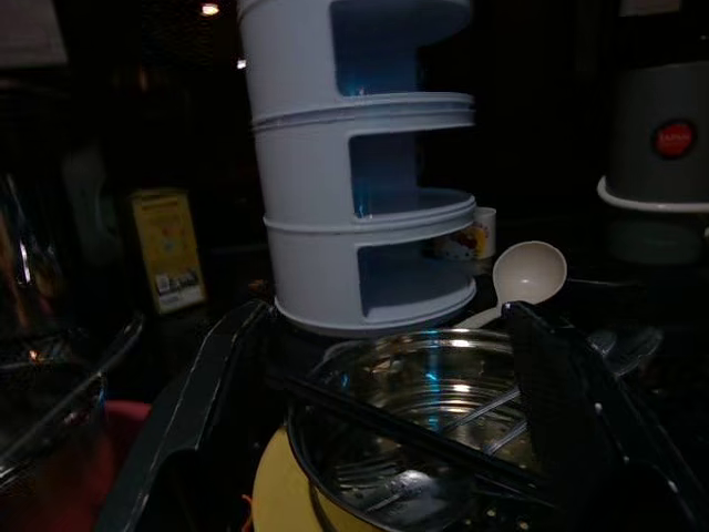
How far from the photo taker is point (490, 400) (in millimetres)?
270

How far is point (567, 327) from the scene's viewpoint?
0.288ft

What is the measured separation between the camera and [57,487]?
20.3 centimetres

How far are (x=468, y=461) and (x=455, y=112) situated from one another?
0.32 m

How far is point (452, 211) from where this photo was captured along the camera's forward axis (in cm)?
45.4

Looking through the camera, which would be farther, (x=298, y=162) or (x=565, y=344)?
(x=298, y=162)

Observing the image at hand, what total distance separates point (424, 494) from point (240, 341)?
7.19 inches

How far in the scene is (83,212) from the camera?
0.43m

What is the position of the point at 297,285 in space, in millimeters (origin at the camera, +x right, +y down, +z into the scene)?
(-59, 23, 467)

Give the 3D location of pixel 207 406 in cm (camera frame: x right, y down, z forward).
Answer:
(-2.3, 2.2, 7.0)

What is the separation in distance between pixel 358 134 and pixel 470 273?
0.25 m

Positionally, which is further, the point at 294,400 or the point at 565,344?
the point at 294,400

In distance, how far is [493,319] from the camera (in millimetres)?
448

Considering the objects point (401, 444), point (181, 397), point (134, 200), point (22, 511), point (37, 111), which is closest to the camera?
point (181, 397)

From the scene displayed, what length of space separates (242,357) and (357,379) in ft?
0.70

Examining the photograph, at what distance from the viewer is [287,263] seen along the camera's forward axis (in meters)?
0.47

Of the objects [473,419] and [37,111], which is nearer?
[473,419]

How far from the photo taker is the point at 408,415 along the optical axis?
27.8cm

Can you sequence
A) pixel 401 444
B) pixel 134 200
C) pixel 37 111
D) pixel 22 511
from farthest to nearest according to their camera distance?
pixel 134 200, pixel 37 111, pixel 401 444, pixel 22 511

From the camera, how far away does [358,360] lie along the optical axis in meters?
0.29

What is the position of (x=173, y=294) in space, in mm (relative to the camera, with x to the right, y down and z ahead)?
(-221, 38, 551)

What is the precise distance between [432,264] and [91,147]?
0.41 metres

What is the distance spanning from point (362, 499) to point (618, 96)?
573 mm
